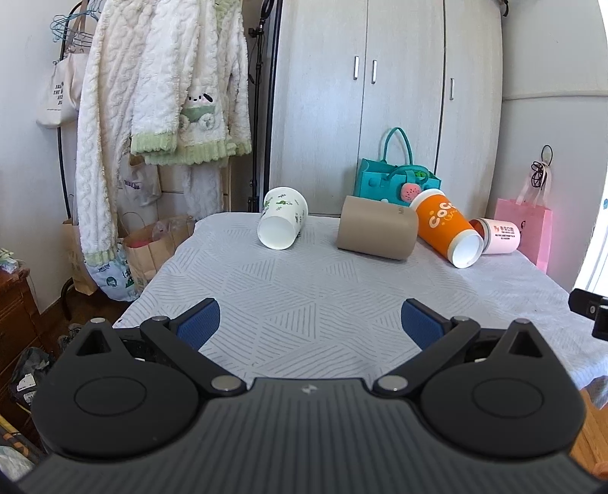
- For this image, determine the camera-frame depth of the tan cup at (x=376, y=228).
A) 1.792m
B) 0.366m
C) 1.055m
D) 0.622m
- B) 0.366m
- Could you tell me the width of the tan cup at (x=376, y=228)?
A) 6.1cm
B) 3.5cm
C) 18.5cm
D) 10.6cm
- D) 10.6cm
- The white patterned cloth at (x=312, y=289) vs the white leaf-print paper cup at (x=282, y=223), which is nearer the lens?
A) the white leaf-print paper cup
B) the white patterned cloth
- B) the white patterned cloth
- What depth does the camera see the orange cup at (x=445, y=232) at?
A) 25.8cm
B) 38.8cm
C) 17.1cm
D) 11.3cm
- B) 38.8cm
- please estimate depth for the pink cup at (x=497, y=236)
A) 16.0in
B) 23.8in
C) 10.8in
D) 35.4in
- A) 16.0in
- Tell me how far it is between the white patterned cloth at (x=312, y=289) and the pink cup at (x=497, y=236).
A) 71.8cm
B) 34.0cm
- B) 34.0cm
